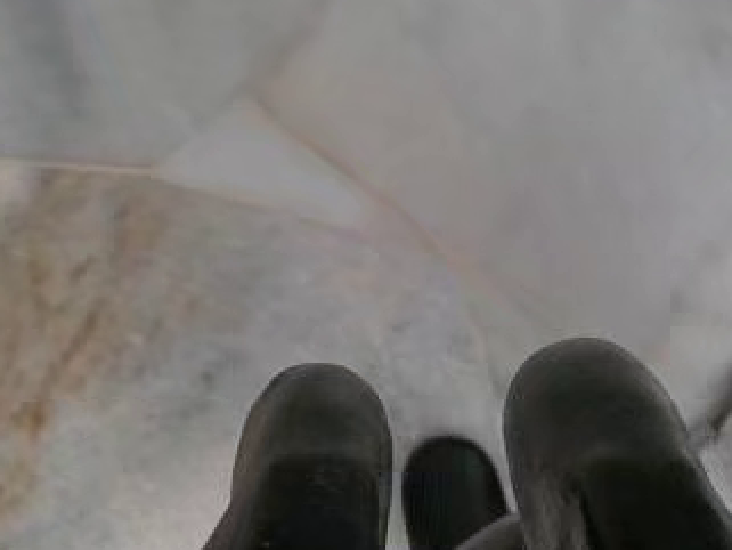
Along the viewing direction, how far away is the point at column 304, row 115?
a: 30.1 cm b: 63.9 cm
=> b
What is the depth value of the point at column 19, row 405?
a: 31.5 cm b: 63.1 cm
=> b
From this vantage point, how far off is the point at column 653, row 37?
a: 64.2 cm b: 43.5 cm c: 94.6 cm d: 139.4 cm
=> a
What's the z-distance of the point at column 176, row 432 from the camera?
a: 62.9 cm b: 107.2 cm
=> a
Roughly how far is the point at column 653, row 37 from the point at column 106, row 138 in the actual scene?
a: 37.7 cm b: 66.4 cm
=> a
